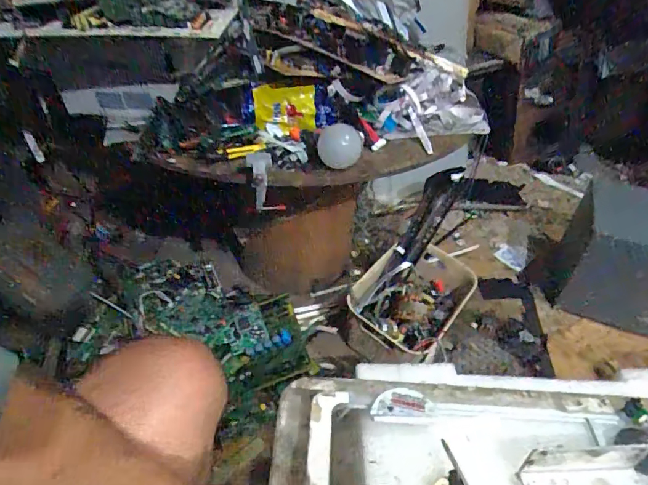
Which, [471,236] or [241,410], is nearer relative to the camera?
[241,410]

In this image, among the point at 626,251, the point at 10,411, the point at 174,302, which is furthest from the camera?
the point at 626,251

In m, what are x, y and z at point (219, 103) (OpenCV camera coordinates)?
(-0.165, -0.220, 0.695)

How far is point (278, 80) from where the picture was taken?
2.247 ft

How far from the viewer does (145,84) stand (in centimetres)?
71.6

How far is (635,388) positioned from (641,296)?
0.54 metres

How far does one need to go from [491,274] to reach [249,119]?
840 millimetres

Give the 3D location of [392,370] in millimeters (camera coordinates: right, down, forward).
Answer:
(98, 185, 634)

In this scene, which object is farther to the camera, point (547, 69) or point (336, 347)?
point (547, 69)

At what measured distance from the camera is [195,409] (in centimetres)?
39.0

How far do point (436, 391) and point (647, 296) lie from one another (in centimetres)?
75.2

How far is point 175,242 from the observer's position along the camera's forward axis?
1121 millimetres

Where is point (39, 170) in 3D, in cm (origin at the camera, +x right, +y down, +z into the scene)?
(-67.3, -17.1, 104.3)

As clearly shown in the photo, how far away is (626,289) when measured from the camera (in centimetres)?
104.4

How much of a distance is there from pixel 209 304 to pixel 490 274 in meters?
0.77

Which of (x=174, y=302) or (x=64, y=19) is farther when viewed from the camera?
(x=174, y=302)

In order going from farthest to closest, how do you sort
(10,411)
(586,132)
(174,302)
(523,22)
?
(586,132) > (523,22) > (174,302) > (10,411)

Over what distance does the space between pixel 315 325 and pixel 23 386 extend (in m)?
0.70

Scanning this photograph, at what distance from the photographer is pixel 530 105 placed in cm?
166.3

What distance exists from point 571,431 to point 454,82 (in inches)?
23.68

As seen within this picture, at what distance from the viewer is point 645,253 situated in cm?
102.5

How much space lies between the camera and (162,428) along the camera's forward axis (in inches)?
14.47

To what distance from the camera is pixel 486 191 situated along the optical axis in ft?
4.77
